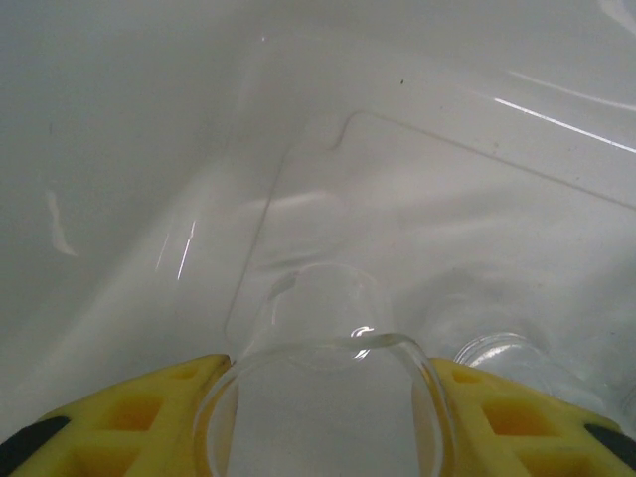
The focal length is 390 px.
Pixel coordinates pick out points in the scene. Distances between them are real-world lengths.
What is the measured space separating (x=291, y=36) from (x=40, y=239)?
5.97 inches

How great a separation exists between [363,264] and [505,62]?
0.10 m

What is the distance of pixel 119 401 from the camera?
0.07 metres

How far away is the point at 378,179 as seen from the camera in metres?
0.16

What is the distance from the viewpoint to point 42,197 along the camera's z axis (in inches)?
7.18

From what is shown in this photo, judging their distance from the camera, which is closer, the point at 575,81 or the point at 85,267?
the point at 575,81

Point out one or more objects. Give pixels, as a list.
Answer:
- clear beaker (318, 343)

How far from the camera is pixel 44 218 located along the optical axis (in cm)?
18.4

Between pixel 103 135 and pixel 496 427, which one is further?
pixel 103 135

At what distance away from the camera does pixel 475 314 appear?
0.16m

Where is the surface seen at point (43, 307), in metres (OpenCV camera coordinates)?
(-0.135, 0.034, 0.189)

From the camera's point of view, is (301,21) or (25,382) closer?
(301,21)

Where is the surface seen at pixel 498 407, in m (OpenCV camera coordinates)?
(0.032, 0.031, 0.069)

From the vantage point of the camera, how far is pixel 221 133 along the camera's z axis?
0.17 metres

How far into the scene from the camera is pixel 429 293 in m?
0.17

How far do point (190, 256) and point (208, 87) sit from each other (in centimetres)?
7.5

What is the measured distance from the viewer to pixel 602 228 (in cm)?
15.5

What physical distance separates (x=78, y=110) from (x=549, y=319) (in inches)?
8.96
